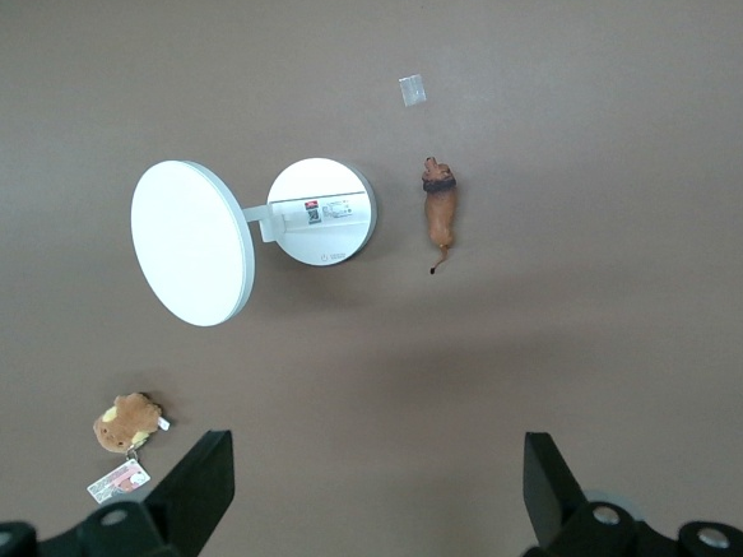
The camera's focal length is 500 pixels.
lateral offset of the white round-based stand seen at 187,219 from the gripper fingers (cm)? Best guess: 14cm left.
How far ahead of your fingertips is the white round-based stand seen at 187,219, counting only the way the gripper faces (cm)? 18cm in the pointing direction.
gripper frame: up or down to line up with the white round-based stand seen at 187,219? You'd move up.
